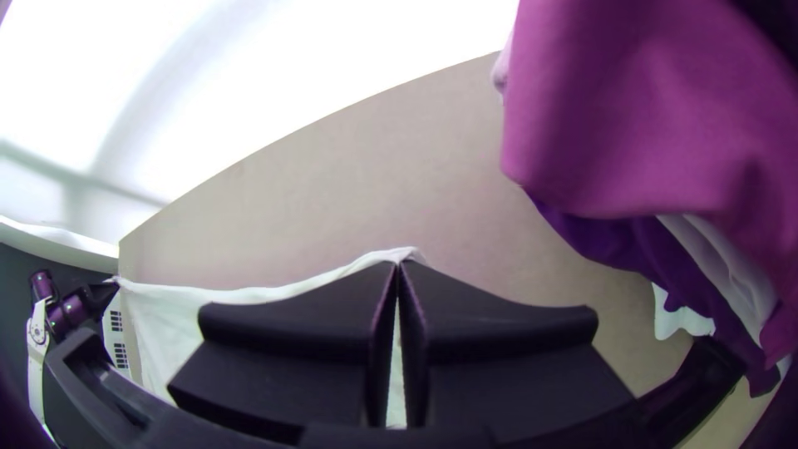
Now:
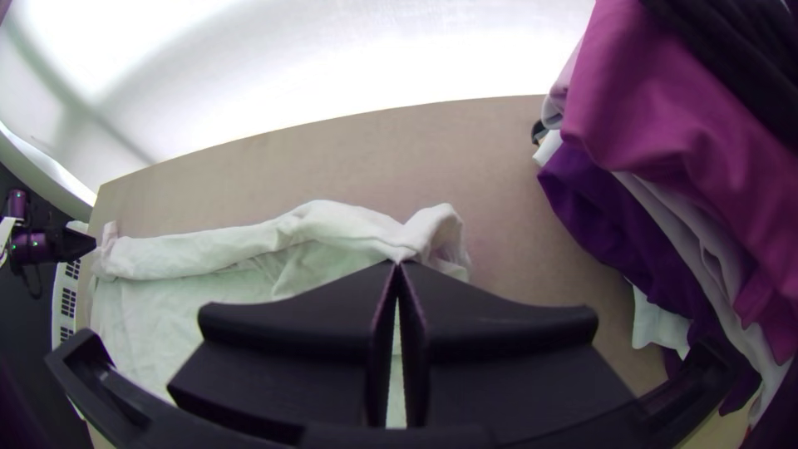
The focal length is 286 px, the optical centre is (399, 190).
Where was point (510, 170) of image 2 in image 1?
[496, 150]
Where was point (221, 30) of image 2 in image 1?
[170, 74]
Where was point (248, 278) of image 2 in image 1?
hidden
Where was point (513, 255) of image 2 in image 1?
[511, 252]
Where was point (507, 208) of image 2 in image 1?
[498, 197]
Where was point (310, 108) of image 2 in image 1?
[279, 122]
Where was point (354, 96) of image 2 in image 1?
[318, 98]
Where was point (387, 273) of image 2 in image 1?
on the gripper
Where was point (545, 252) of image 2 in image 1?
[548, 242]
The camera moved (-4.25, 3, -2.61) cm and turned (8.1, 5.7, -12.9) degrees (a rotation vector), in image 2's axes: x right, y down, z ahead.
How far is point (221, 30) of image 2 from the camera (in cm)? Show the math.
In image 1: (170, 74)
Lens distortion: too large to triangulate
Estimated depth ≈ 25.3 cm
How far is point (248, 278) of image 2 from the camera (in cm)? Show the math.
In image 1: hidden, so can't triangulate
Estimated depth ≈ 20.4 cm
